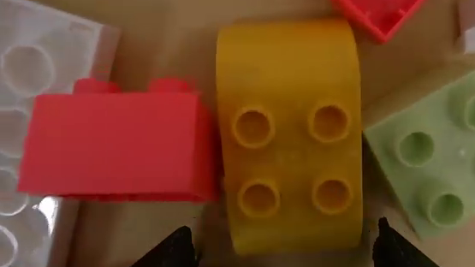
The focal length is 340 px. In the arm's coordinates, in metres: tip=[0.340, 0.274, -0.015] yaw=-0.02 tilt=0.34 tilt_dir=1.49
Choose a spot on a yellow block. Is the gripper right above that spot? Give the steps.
Yellow block: pixel (294, 139)
Spot straight below the gripper: (282, 246)
Error right in the picture ≈ 0.002 m
Error up in the picture ≈ 0.034 m
Picture right, in the arm's axes = (cos(yaw), sin(yaw)) = (cos(-0.02), sin(-0.02)) = (1.000, -0.020)
Picture up, in the arm's axes = (-sin(yaw), cos(yaw)) = (0.020, 1.000)
Move = error right × picture right + error up × picture up = 0.002 × (1.000, -0.020) + 0.034 × (0.020, 1.000) = (0.003, 0.034) m
Goal = tip + move = (0.340, 0.274) + (0.003, 0.034) = (0.343, 0.308) m
Length of the move = √(0.003² + 0.034²) = 0.034 m
Lined up (within 0.02 m)? 0.034 ≥ 0.02, so no
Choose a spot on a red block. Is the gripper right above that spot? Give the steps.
Red block: pixel (120, 146)
Spot straight below the gripper: (282, 246)
Error right in the picture ≈ -0.033 m
Error up in the picture ≈ 0.034 m
Picture right, in the arm's axes = (cos(yaw), sin(yaw)) = (cos(-0.02), sin(-0.02)) = (1.000, -0.020)
Picture up, in the arm's axes = (-sin(yaw), cos(yaw)) = (0.020, 1.000)
Move = error right × picture right + error up × picture up = -0.033 × (1.000, -0.020) + 0.034 × (0.020, 1.000) = (-0.032, 0.035) m
Goal = tip + move = (0.340, 0.274) + (-0.032, 0.035) = (0.308, 0.309) m
Length of the move = √((-0.032)² + 0.035²) = 0.047 m
Lined up (within 0.02 m)? 0.047 ≥ 0.02, so no
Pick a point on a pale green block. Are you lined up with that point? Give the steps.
Pale green block: pixel (454, 148)
Spot straight below the gripper: (282, 246)
Error right in the picture ≈ 0.039 m
Error up in the picture ≈ 0.032 m
Picture right, in the arm's axes = (cos(yaw), sin(yaw)) = (cos(-0.02), sin(-0.02)) = (1.000, -0.020)
Picture up, in the arm's axes = (-sin(yaw), cos(yaw)) = (0.020, 1.000)
Move = error right × picture right + error up × picture up = 0.039 × (1.000, -0.020) + 0.032 × (0.020, 1.000) = (0.040, 0.031) m
Goal = tip + move = (0.340, 0.274) + (0.040, 0.031) = (0.380, 0.305) m
Length of the move = √(0.040² + 0.031²) = 0.051 m
Lined up (within 0.02 m)? 0.051 ≥ 0.02, so no
